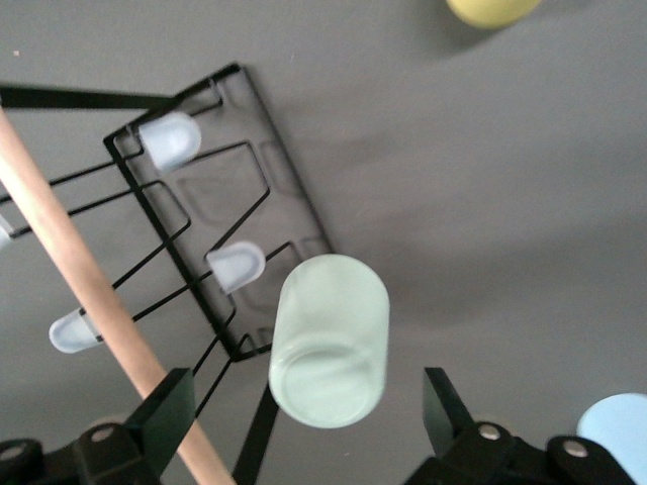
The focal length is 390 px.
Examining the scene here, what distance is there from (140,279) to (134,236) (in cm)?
4.2

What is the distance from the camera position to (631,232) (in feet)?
1.028

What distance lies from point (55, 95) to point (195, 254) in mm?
185

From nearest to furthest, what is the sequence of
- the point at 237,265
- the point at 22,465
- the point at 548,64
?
the point at 22,465
the point at 237,265
the point at 548,64

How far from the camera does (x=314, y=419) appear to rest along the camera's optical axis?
197 mm

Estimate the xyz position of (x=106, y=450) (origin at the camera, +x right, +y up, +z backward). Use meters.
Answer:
(-0.056, -0.053, -0.099)

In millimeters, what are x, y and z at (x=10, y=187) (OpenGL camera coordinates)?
(-125, 22, -153)

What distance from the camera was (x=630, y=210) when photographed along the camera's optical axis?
30.8 centimetres

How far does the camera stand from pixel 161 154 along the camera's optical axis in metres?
0.170

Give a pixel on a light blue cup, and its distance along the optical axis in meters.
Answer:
(617,429), 0.340 meters

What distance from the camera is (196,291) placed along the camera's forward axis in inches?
14.07

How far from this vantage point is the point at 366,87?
11.70 inches

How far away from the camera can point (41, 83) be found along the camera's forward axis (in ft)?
1.037

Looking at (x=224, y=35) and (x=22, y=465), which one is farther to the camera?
(x=224, y=35)

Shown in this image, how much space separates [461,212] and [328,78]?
0.151 m

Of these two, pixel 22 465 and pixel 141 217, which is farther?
pixel 141 217

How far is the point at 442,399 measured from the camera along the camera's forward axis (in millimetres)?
123

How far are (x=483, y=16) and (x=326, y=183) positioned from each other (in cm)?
16.2
